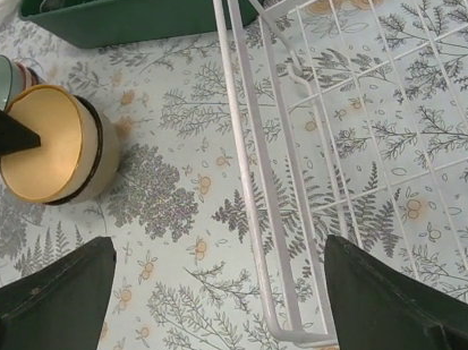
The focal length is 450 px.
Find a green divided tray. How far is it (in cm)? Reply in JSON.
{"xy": [166, 6], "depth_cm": 42.1}
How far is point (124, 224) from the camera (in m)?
0.451
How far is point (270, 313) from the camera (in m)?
0.188
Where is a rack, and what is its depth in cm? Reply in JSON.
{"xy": [405, 145], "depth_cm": 32.0}
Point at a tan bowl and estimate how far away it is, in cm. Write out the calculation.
Pixel: (52, 172)
Edge pixels: (51, 203), (70, 96)
Span in the image = √((70 − 51)² + (203 − 96)²) = 109 px
True span ≈ 10.2 cm
Depth = focal length × true span ÷ span in the image = 450 × 10.2 ÷ 109 = 42.1 cm
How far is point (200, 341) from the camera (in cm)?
36.5
